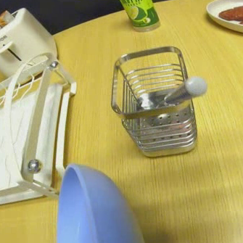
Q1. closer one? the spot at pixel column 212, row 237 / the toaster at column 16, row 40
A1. spot at pixel column 212, row 237

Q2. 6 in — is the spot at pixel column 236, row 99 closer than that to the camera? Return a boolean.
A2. False

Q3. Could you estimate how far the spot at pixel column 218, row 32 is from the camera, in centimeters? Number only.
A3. 40.0

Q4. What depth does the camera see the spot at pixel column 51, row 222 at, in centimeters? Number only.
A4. 26.6

